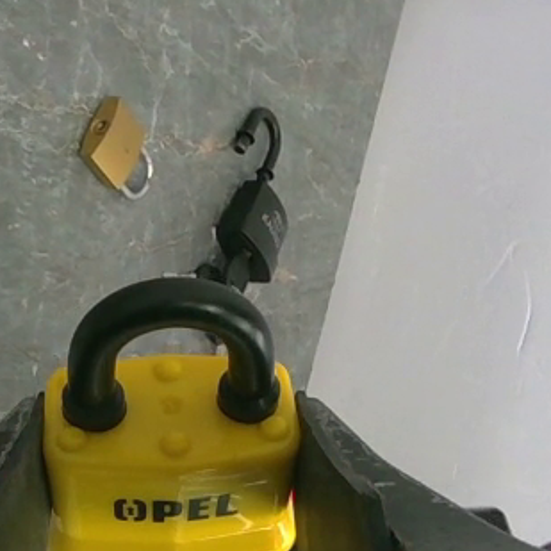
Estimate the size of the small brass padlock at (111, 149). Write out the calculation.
Physical span ≈ 4.5 cm
Edge pixels: (106, 184), (119, 96)
Span in pixels = sqrt((119 - 106)^2 + (184 - 96)^2) = 89 px
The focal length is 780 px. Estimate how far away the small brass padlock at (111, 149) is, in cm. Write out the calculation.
Distance = focal length * physical span / span in pixels = 780 * 4.5 / 89 = 39.4 cm
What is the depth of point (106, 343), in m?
0.12
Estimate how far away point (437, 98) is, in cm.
75.6
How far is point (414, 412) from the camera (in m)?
0.70
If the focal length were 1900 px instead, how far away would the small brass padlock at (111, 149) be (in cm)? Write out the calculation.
Distance = focal length * physical span / span in pixels = 1900 * 4.5 / 89 = 96.1 cm
